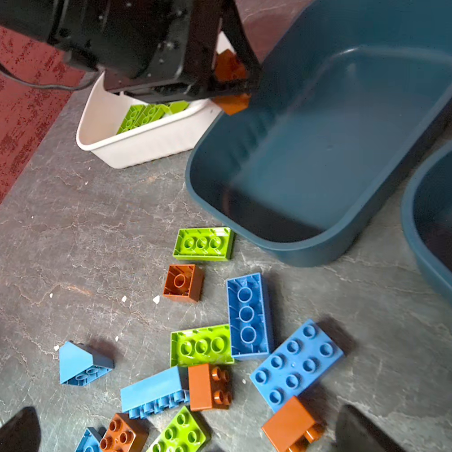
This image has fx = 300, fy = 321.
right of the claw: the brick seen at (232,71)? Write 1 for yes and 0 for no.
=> 1
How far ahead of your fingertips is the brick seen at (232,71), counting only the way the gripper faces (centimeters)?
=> Approximately 20.5 cm.
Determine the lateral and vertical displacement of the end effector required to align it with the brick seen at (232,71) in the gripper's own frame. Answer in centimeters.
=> 4.2 cm right, 10.0 cm up.
